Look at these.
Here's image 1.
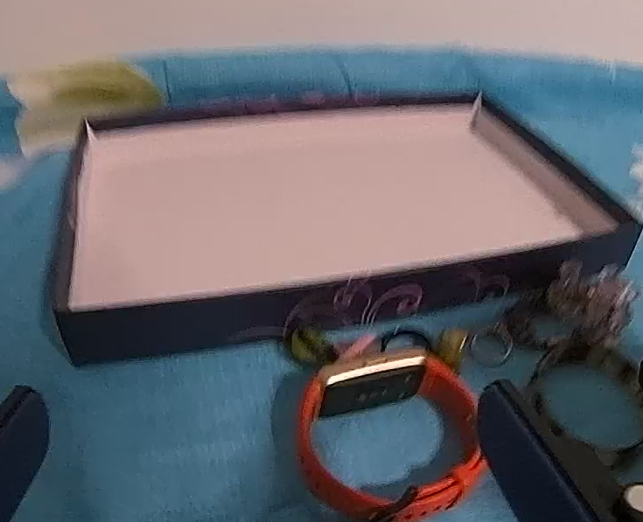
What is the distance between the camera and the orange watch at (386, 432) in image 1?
19.1 centimeters

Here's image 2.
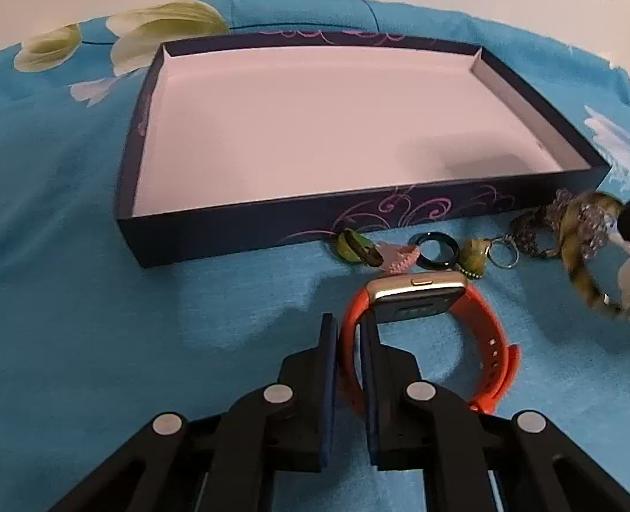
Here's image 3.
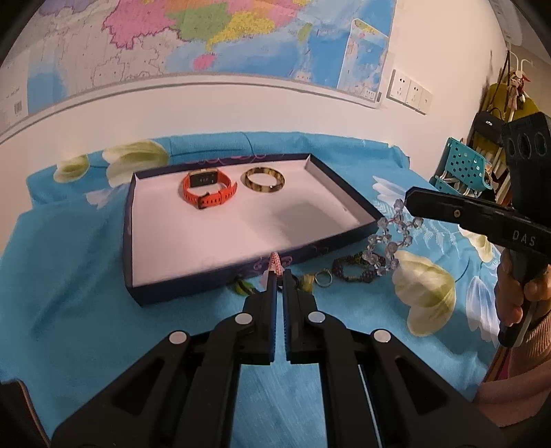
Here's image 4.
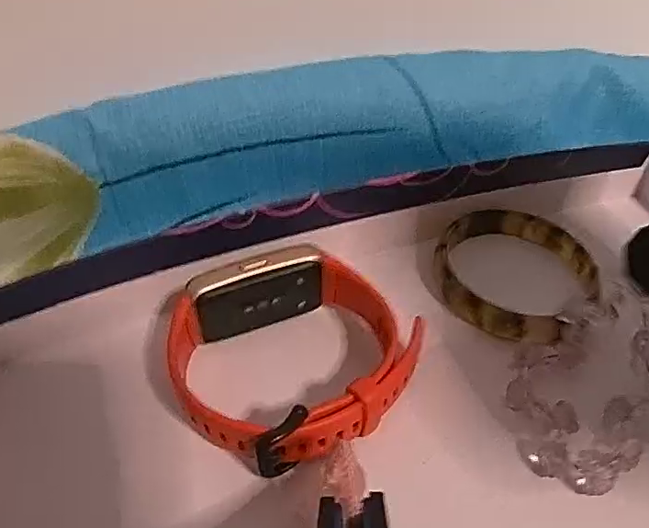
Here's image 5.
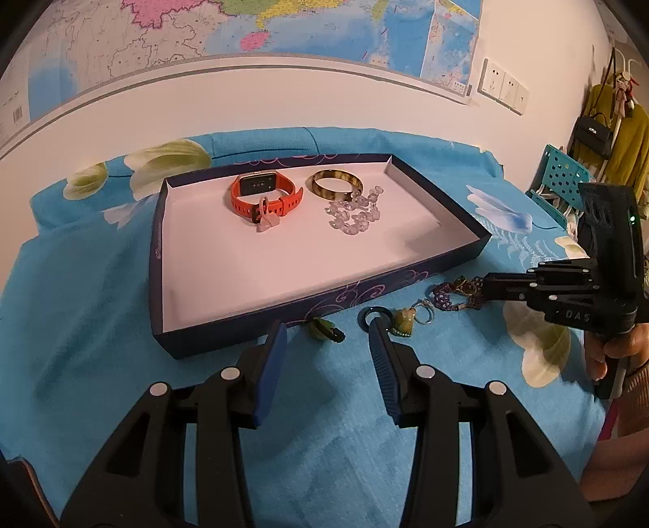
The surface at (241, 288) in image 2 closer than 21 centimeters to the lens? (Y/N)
Y

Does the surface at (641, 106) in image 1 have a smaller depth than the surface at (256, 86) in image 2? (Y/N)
N

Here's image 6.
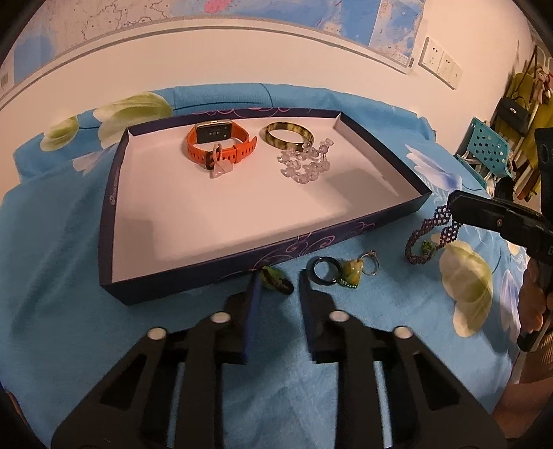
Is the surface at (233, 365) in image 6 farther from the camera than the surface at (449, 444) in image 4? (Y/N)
N

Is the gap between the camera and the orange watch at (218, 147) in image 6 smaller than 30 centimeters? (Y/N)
Y

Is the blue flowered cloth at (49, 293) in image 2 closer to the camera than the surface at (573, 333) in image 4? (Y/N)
Y

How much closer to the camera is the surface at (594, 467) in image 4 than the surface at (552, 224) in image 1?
17.1 centimeters

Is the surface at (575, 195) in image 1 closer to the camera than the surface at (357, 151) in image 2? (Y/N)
N

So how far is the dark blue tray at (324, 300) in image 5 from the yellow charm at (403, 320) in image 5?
5.6 centimeters

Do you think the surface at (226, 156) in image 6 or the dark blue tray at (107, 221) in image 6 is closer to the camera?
The dark blue tray at (107, 221) in image 6

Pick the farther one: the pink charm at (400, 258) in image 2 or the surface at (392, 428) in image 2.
The pink charm at (400, 258) in image 2

